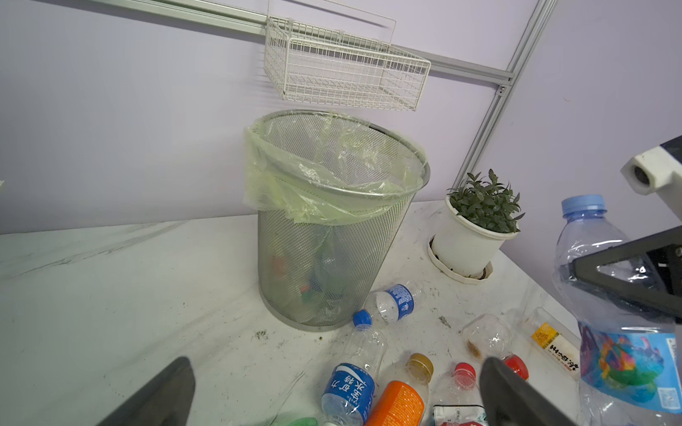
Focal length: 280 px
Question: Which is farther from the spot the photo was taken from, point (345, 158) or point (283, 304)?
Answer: point (345, 158)

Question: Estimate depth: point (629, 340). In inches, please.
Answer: 8.6

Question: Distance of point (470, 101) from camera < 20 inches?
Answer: nope

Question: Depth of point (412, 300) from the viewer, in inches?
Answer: 20.9

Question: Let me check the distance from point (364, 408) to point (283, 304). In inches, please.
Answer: 7.4

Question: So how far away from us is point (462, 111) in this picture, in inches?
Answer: 32.9

